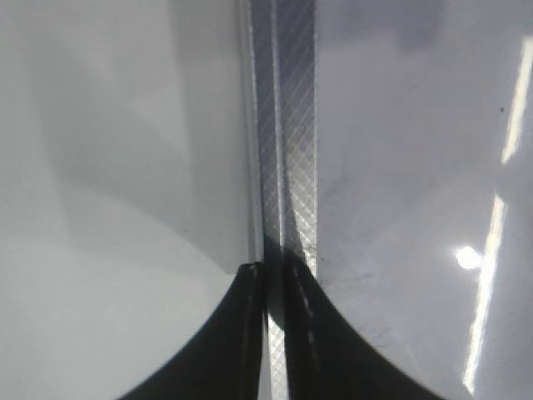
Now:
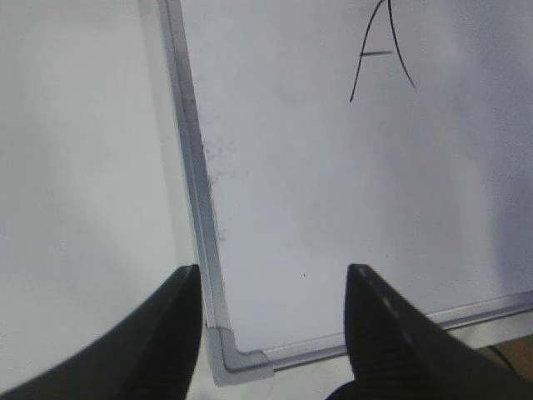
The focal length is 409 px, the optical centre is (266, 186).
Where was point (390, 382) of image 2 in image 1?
on the gripper
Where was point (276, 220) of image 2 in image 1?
out of view
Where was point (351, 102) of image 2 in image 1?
out of view
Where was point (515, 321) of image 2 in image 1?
out of view
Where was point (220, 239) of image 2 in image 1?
out of view
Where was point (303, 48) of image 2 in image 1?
out of view
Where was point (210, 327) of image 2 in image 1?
out of view
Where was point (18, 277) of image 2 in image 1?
out of view
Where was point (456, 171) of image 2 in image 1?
out of view
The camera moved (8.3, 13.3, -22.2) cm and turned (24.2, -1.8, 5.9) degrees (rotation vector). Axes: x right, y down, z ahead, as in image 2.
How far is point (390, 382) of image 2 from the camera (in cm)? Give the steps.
Match in image 1: it moves with the camera, so can't triangulate
Depth ≈ 8.3 cm
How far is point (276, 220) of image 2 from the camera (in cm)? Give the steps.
Match in image 1: out of view, so can't triangulate
Depth ≈ 33.9 cm
